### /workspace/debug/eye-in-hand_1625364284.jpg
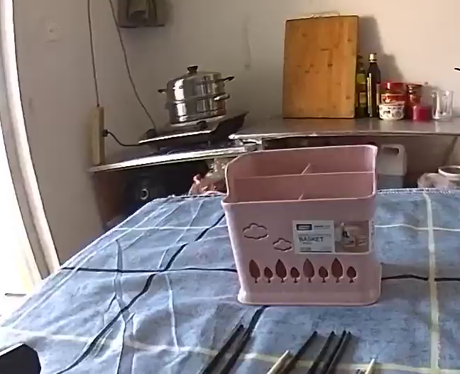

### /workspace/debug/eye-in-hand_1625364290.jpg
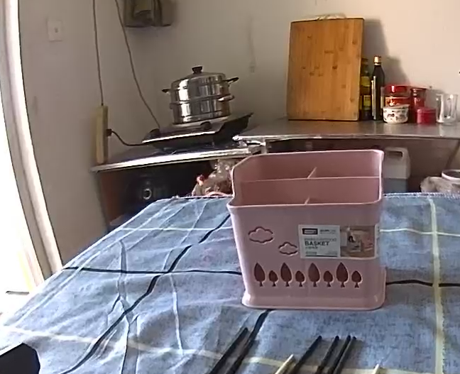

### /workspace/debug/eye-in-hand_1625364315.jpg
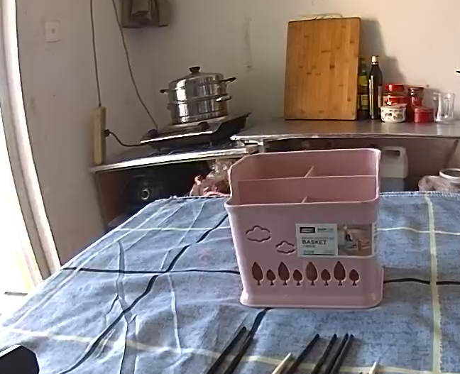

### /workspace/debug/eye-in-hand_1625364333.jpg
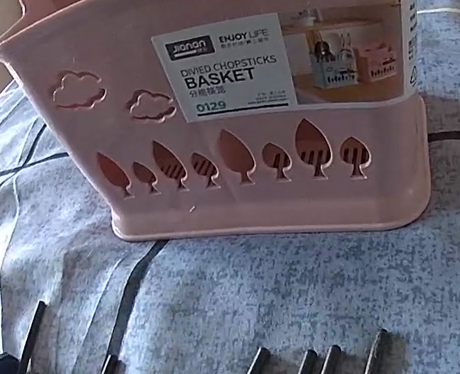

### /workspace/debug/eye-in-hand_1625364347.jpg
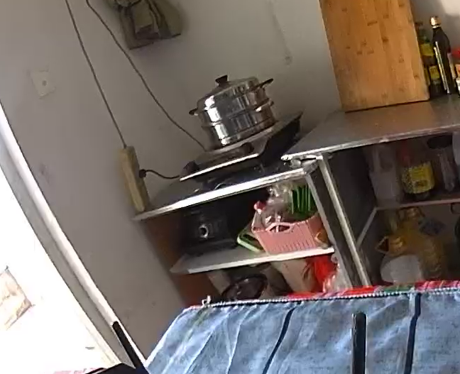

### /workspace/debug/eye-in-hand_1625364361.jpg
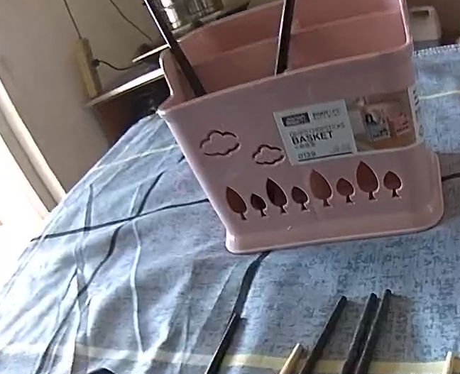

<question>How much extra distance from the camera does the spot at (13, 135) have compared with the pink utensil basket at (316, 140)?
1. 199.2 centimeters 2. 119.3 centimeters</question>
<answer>2</answer>
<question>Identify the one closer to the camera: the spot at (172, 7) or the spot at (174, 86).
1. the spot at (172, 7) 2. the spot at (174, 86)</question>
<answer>2</answer>
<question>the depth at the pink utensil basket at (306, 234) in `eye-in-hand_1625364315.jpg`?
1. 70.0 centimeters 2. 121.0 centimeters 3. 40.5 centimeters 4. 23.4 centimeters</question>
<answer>3</answer>
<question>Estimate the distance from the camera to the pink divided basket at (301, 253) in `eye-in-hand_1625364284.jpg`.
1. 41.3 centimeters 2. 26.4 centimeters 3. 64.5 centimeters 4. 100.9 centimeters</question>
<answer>1</answer>
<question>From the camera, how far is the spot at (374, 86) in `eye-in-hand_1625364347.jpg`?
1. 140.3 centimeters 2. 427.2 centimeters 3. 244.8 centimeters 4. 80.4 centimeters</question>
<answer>1</answer>
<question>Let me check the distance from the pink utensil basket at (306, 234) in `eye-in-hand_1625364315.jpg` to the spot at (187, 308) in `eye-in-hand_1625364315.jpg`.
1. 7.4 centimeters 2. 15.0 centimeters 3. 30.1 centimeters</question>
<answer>2</answer>
